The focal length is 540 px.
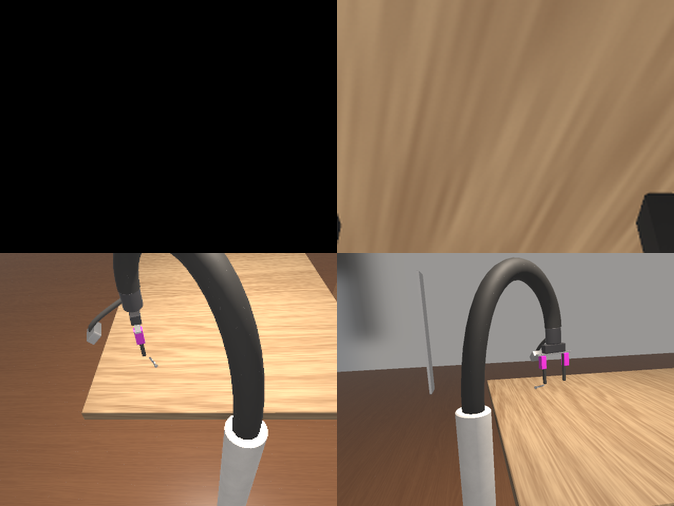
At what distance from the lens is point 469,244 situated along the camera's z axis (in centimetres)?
15.9

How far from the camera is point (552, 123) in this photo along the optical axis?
4.76 inches

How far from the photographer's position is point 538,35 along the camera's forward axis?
0.101 m

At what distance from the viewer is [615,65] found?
108mm
